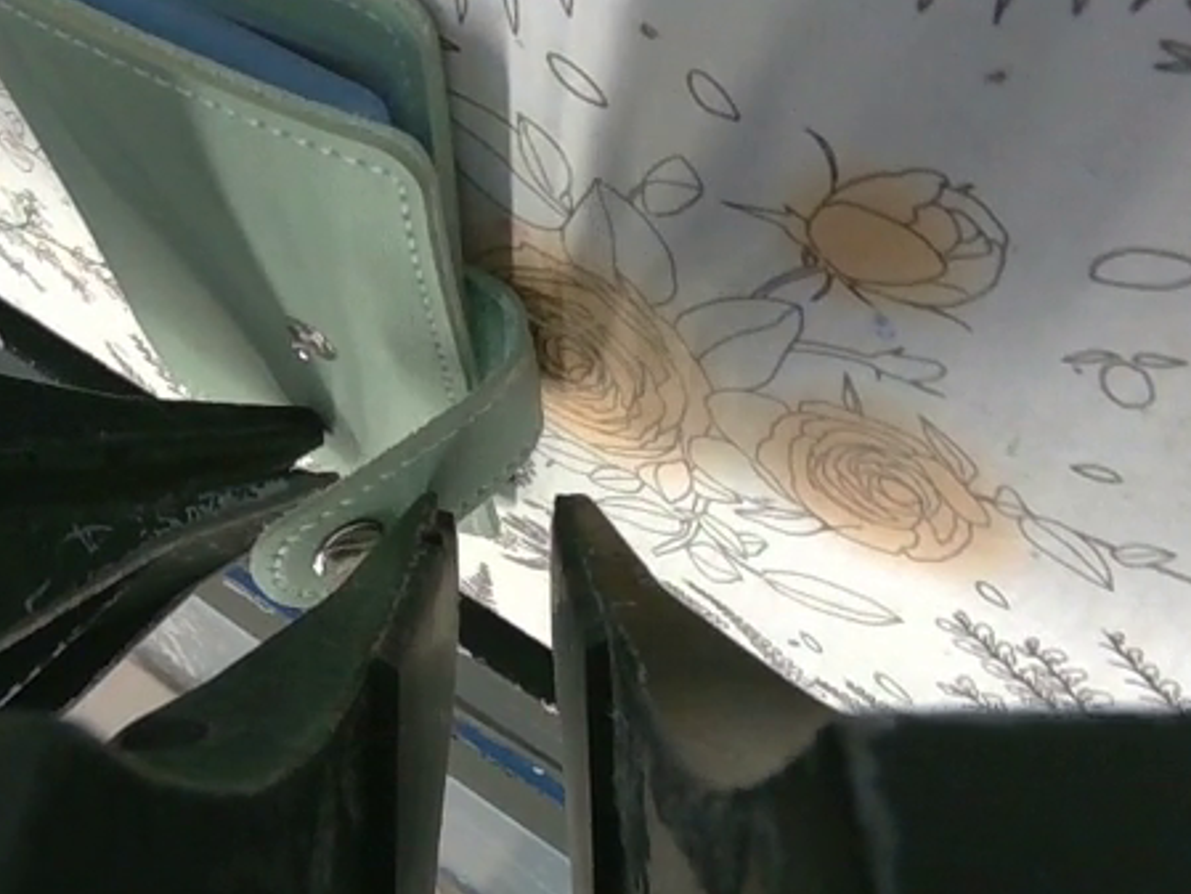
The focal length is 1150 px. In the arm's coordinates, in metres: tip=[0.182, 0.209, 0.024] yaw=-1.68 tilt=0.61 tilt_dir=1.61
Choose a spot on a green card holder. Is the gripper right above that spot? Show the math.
Green card holder: at (269, 205)
Going straight down, the gripper lands at: (592, 398)
Offset right in the picture ≈ -0.038 m
Offset up in the picture ≈ 0.031 m
Picture right, in the arm's axes = (cos(yaw), sin(yaw)) = (cos(-1.68), sin(-1.68)) = (-0.109, -0.994)
Picture up, in the arm's axes = (-sin(yaw), cos(yaw)) = (0.994, -0.109)
Move = offset right * picture right + offset up * picture up = -0.038 * (-0.109, -0.994) + 0.031 * (0.994, -0.109) = (0.035, 0.034) m
Goal = tip + move = (0.182, 0.209) + (0.035, 0.034) = (0.217, 0.243) m
Length of the move = sqrt(0.035^2 + 0.034^2) = 0.049 m
Lined up (within 0.02 m)? 0.049 >= 0.02, so no
